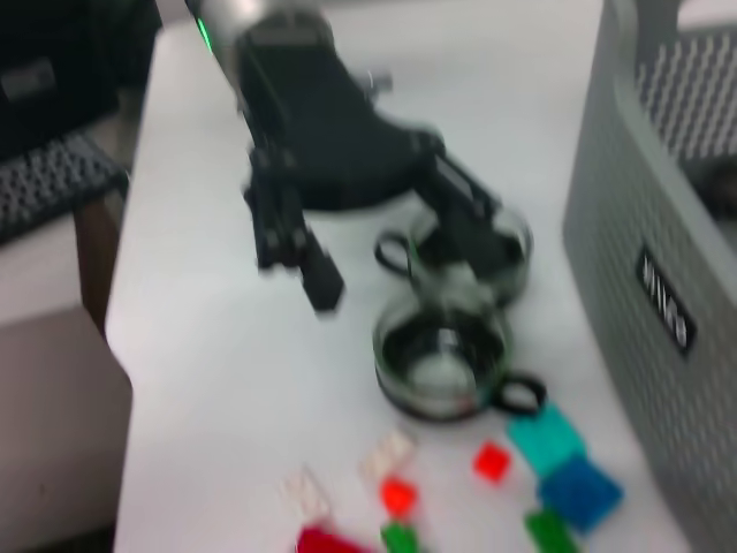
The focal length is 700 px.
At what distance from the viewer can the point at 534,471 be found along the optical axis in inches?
14.18

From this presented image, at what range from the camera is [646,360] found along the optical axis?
340mm

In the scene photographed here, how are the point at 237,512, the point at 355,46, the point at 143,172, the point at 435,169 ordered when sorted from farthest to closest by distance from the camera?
the point at 355,46, the point at 143,172, the point at 237,512, the point at 435,169

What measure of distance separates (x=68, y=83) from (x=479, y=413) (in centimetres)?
60.2

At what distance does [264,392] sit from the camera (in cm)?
40.5

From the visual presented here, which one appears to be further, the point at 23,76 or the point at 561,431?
the point at 23,76

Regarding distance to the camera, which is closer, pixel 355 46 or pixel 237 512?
pixel 237 512

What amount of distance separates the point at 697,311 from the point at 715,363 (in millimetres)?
22

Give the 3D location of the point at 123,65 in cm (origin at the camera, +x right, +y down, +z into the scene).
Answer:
(-27.7, -23.8, 77.5)

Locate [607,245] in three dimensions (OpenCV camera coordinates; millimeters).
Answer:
(124, -19, 374)

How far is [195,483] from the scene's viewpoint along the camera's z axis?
37.1 cm

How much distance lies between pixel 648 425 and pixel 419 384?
121 mm

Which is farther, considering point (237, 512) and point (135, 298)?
point (135, 298)

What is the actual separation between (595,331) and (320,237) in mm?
192

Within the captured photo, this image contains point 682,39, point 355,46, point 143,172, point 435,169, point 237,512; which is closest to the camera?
point 435,169

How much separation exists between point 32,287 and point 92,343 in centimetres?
8.8

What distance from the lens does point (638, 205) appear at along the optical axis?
324 millimetres

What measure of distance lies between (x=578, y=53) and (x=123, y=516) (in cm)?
50.1

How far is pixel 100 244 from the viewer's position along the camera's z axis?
2.756 ft

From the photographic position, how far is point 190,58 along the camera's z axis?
2.109 ft

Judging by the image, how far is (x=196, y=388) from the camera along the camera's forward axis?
41.0 centimetres

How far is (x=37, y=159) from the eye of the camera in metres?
0.847

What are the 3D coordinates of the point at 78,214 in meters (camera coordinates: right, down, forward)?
(-0.342, -0.077, 0.812)
